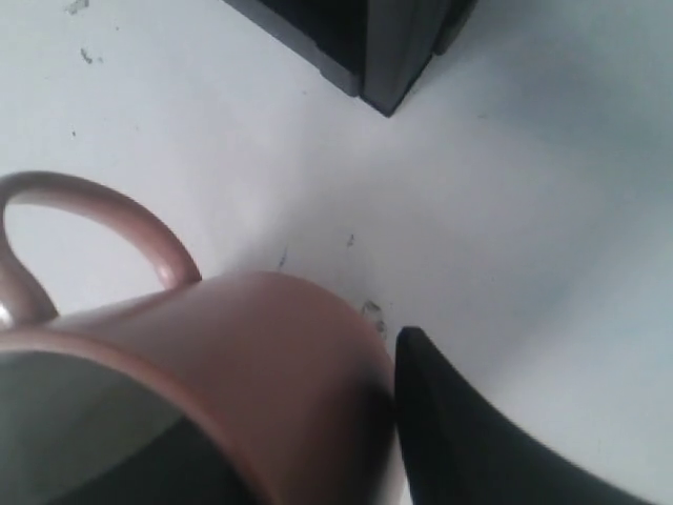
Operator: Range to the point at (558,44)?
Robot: 6.5 inches.
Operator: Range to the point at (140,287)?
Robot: 6.5 inches.
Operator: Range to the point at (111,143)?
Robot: 6.6 inches.
